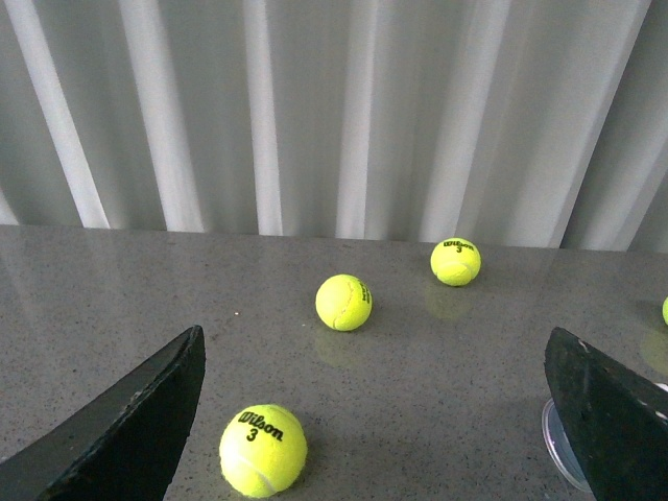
Question: Let me know the depth of pixel (432, 385).
Options: 64 cm | 93 cm | 44 cm
Answer: 44 cm

Question: how far between pixel (239, 419) and pixel (262, 419)
(Unit: cm) No need to be exact.
Answer: 2 cm

Question: what is distance of pixel (587, 46) to the camera
Options: 6 cm | 12 cm | 26 cm | 55 cm
Answer: 55 cm

Question: Estimate the camera's range to pixel (454, 272).
Options: 19 cm | 33 cm | 58 cm | 100 cm
Answer: 58 cm

Question: Tell me which of pixel (572, 162) and pixel (262, 419) sits nearer to the lens.
Options: pixel (262, 419) | pixel (572, 162)
Answer: pixel (262, 419)

Question: What is the direct line distance between pixel (587, 46) and pixel (432, 385)?
Options: 203 cm | 24 cm | 100 cm | 49 cm
Answer: 49 cm

Question: How much extra depth does pixel (522, 99) have over pixel (239, 419)?
Options: 27 cm | 8 cm | 14 cm
Answer: 27 cm

Question: Pixel (572, 162) and pixel (522, 99): distance?
Options: 24 cm | 7 cm | 4 cm | 13 cm
Answer: 13 cm

